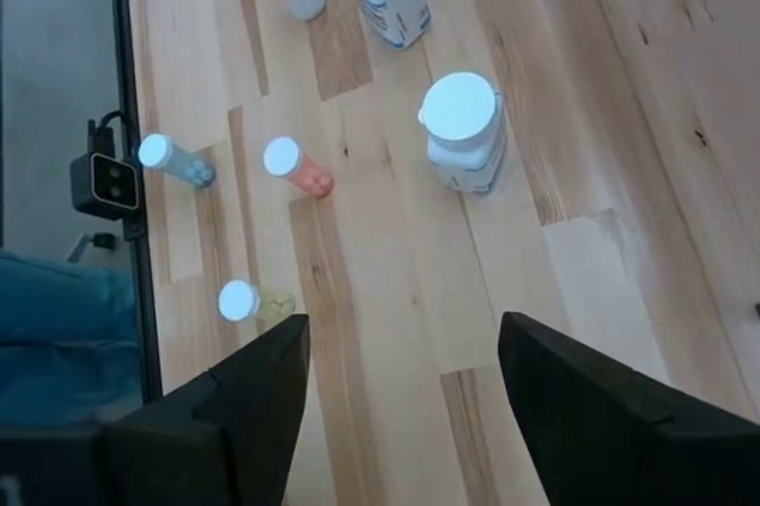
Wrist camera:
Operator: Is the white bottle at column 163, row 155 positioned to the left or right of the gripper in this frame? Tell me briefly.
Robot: Pretty sure it's left.
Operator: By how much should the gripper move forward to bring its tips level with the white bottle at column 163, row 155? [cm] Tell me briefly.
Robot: 24.8 cm from the fingertips.
